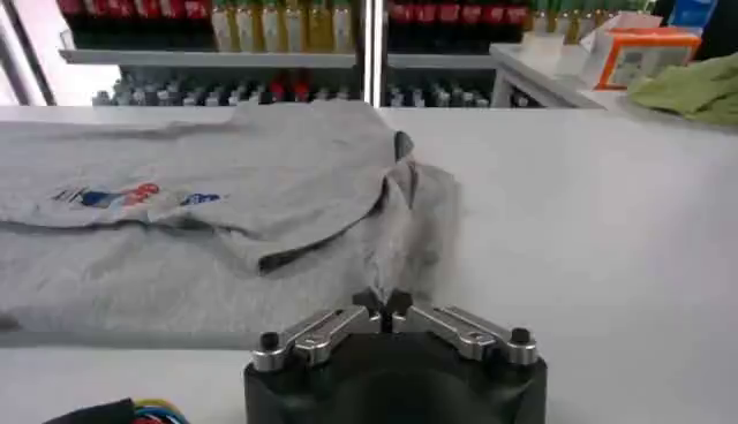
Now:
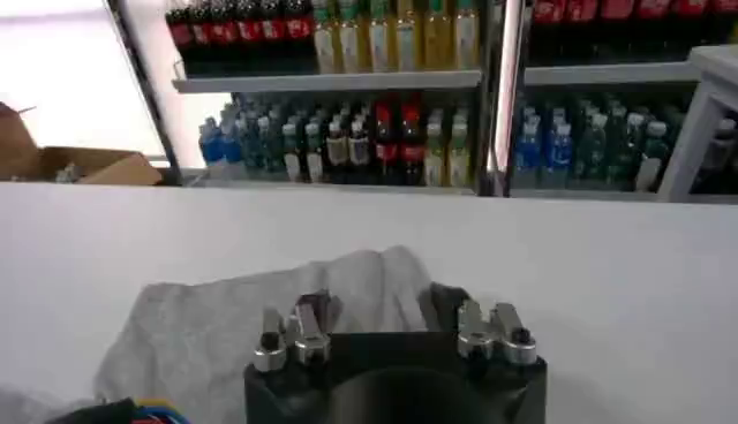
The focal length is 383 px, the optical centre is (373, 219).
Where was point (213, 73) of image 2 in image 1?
[107, 45]
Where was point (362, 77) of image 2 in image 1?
[257, 56]
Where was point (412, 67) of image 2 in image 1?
[299, 49]
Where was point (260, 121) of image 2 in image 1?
[159, 94]
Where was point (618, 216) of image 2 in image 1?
[417, 112]
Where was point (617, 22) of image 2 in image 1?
[448, 24]
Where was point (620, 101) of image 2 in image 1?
[459, 85]
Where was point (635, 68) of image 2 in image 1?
[463, 58]
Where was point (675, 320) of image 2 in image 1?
[429, 141]
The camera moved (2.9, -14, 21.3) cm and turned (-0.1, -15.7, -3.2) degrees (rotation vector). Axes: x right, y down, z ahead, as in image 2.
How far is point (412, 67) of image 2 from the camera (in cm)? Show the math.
In image 1: (299, 49)
Lens distortion: small
Without the rotation = (299, 49) rotated by (0.1, 15.7, 3.2) degrees = (414, 49)
Shift in y = 49 - 67 = -18 px
Pixels from centre = 49 - 219 = -170 px
Depth = (focal length × move down - pixels from centre × move ahead) / shift = (383 × (-14) - (-170) × 21.3) / (-18) = (-5362 - (-3621)) / (-18) = -1741 / (-18) = 96.7 cm
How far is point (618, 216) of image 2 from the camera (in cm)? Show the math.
In image 1: (417, 112)
Lens distortion: small
Without the rotation = (417, 112) rotated by (0.1, 15.7, 3.2) degrees = (536, 109)
Shift in y = 109 - 216 = -107 px
Pixels from centre = 109 - 219 = -110 px
Depth = (focal length × move down - pixels from centre × move ahead) / shift = (383 × (-14) - (-110) × 21.3) / (-107) = (-5362 - (-2343)) / (-107) = -3019 / (-107) = 28.2 cm
